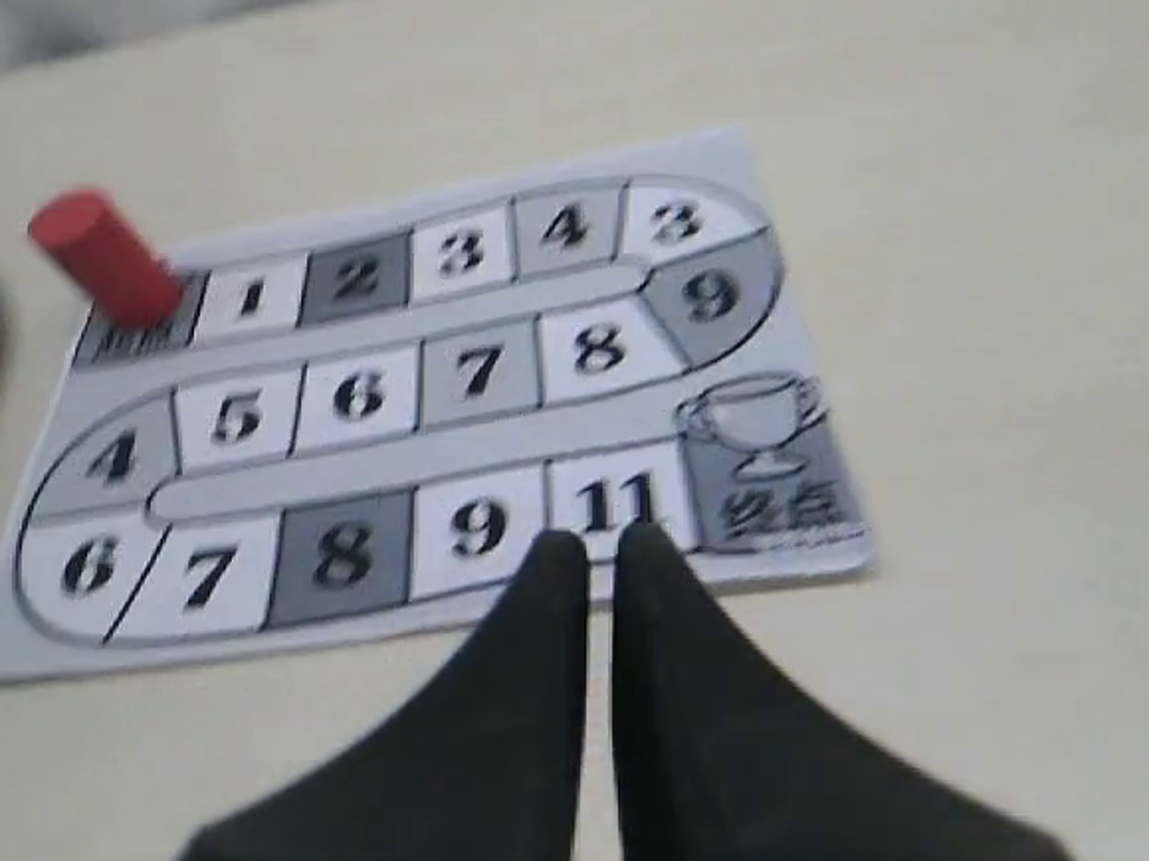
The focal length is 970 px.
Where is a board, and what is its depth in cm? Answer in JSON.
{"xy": [432, 392], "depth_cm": 35.7}
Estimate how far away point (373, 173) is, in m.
0.46
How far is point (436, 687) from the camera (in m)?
0.08
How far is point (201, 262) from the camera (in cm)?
43.8
